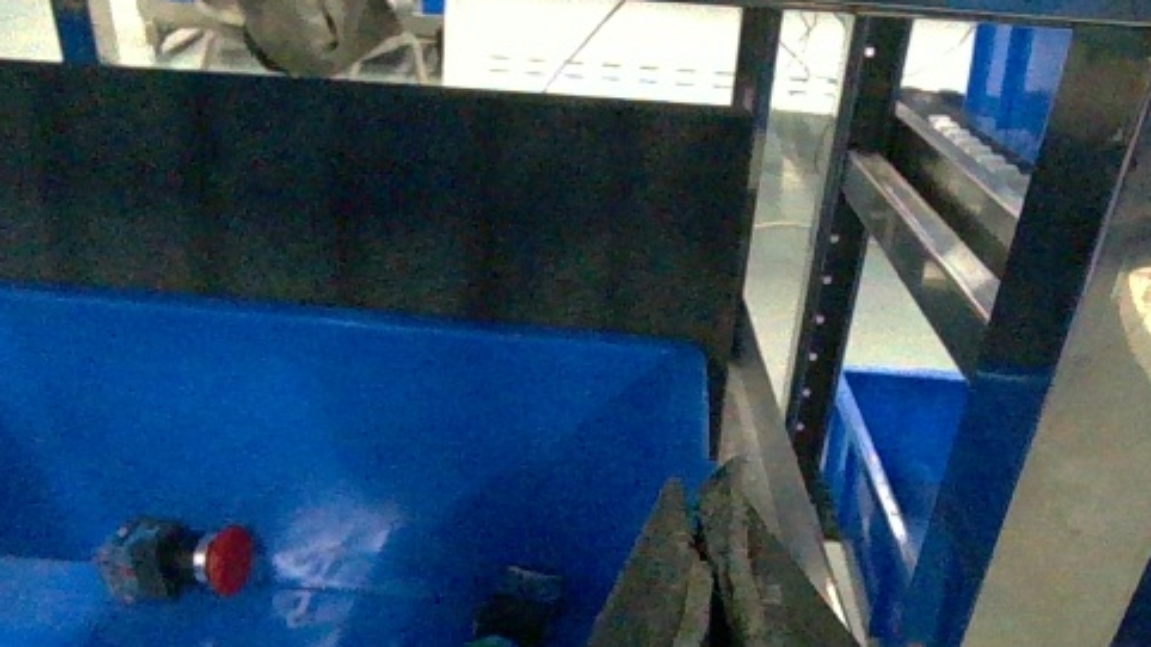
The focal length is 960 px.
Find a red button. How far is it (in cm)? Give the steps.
Pixel: (225, 555)
Edge pixels: (224, 528), (224, 595)
Size in pixels = 595 − 528 = 67 px
Actual size ≈ 3.5 cm
Distance = focal length × actual size / size in pixels = 960 × 3.5 / 67 = 50.1 cm
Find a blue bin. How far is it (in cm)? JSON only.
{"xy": [399, 459], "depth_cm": 50.5}
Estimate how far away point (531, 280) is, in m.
0.486
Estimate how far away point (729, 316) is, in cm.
48.6
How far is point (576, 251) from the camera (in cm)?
48.0
